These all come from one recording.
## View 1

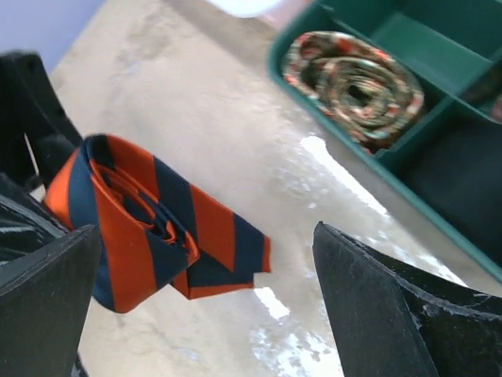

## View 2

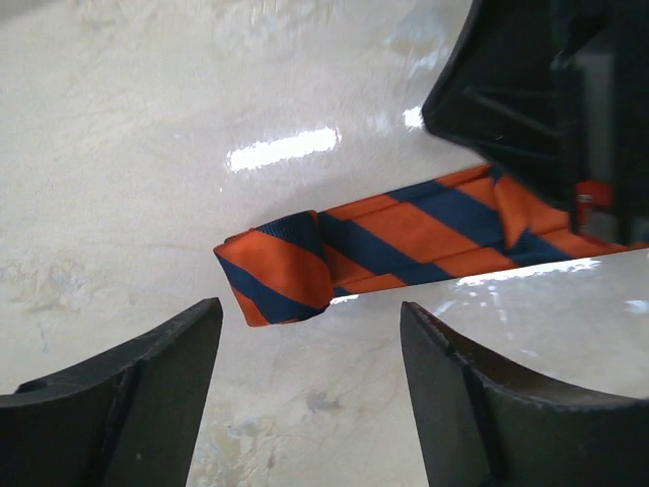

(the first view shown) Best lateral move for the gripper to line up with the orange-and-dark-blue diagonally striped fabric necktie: left.
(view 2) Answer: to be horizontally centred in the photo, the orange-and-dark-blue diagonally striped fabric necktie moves left.
